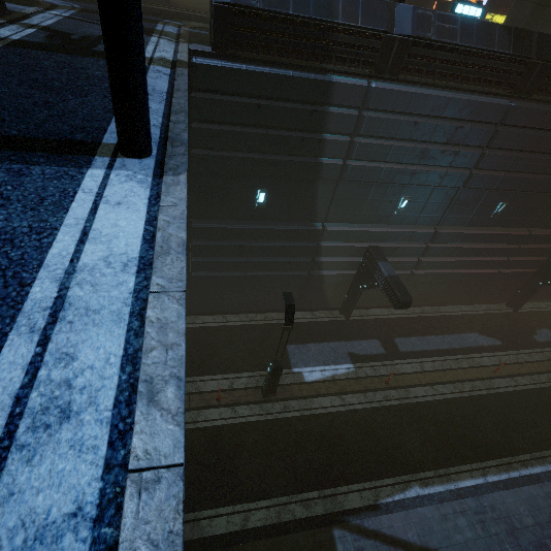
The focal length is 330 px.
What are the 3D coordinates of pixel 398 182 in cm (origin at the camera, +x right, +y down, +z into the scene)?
(524, -400, 1396)

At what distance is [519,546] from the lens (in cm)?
1265

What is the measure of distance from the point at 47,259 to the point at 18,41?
800 centimetres

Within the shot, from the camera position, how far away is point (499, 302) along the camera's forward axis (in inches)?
893

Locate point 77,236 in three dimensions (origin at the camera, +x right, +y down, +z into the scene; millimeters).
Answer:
(-1773, -353, 2917)

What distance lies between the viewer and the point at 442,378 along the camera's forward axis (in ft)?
57.1

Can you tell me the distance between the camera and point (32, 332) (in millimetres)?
2185

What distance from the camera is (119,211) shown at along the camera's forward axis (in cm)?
329

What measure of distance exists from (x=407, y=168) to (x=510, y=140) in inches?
174

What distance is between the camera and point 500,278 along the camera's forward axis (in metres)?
20.4

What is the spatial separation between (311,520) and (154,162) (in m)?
13.1

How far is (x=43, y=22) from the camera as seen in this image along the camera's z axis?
9.12 m

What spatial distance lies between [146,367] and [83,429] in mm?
449

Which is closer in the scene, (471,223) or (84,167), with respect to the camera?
(84,167)

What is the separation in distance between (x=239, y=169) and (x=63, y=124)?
8.06 m

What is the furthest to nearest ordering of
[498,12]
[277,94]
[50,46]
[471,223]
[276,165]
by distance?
[498,12] > [471,223] > [276,165] > [277,94] > [50,46]

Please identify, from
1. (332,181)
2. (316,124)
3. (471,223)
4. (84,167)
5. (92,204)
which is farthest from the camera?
(471,223)

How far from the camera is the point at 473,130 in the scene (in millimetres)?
12915

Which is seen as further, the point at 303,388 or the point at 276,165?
the point at 303,388

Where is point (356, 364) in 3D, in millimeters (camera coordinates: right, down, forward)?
(4114, 4496, 17103)

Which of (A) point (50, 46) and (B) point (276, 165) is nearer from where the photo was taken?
(A) point (50, 46)

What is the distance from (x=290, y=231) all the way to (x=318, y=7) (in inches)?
314

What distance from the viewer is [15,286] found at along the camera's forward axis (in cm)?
243
